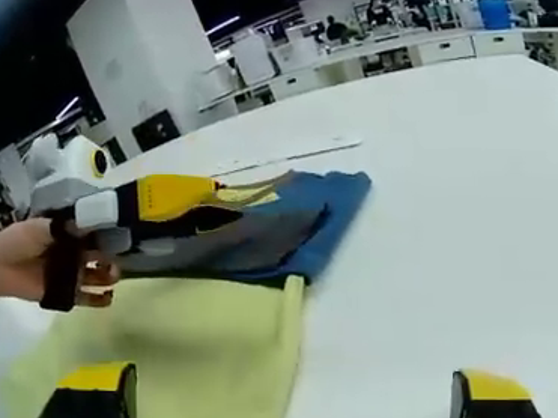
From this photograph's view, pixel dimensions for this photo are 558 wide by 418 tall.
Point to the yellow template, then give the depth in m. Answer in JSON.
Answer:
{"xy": [181, 364], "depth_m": 0.191}

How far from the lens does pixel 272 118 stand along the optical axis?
83.2 centimetres

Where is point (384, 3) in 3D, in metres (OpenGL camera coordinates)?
(1.786, 3.596, -4.459)

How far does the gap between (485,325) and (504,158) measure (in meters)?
0.206

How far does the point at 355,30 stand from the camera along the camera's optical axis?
4452 mm

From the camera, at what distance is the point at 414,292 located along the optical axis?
0.180 meters

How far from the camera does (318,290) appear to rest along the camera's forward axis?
21.6 centimetres

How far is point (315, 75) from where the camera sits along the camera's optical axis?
83.60 inches

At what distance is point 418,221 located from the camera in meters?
0.237

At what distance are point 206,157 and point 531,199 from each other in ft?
2.172

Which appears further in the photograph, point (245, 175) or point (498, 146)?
point (245, 175)

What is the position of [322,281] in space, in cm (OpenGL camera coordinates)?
(3.1, -5.2, -22.2)

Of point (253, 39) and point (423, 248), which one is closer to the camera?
point (423, 248)

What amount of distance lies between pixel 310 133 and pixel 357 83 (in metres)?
0.442

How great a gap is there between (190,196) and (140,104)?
116.99 inches

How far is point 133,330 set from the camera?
246 mm

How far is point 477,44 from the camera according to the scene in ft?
5.178
